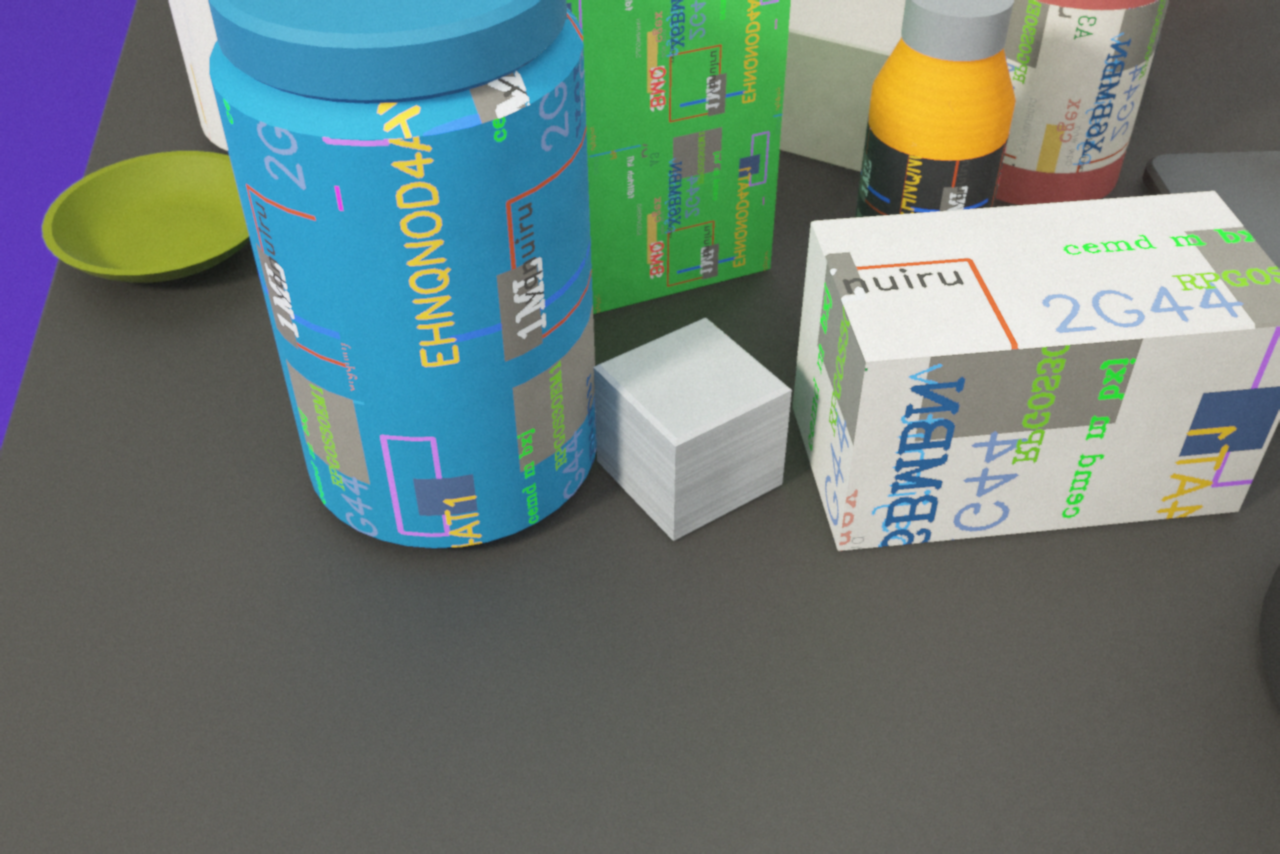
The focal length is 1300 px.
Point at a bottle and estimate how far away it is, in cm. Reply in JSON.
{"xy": [939, 112], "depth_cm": 37.3}
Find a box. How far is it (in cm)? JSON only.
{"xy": [1035, 367], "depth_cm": 31.1}
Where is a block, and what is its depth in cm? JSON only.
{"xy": [691, 426], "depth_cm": 33.0}
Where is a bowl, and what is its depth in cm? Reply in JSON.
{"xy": [149, 218], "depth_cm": 46.0}
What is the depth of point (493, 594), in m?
0.338
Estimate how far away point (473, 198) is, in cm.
27.4
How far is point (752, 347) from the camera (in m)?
0.412
